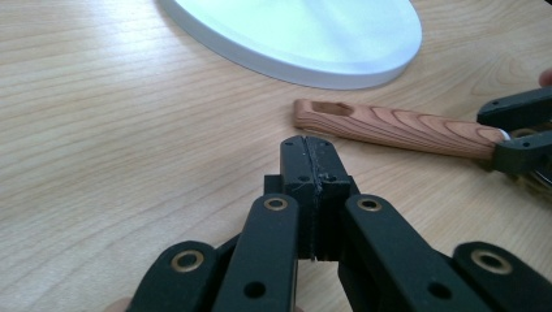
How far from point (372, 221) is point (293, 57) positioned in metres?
0.115

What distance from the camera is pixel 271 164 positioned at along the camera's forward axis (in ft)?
0.421

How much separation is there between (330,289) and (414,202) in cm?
6.5

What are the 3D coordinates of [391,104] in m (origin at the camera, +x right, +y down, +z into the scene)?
(0.073, -0.032, 0.177)

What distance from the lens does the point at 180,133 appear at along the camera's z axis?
0.125 metres

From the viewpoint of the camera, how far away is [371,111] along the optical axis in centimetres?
14.0

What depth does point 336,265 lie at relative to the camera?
10.5 centimetres

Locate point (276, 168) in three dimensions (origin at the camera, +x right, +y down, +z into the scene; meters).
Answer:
(0.001, 0.006, 0.128)

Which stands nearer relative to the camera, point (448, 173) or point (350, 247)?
point (350, 247)

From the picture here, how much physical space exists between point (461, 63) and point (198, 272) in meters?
0.264

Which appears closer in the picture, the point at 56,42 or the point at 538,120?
the point at 56,42

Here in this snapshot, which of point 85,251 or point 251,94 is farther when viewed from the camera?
point 251,94

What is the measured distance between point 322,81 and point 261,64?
0.119ft

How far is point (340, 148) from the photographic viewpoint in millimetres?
144

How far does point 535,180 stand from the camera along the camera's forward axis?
0.156 metres

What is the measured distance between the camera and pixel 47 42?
132mm

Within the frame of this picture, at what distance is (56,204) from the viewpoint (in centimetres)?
9.6
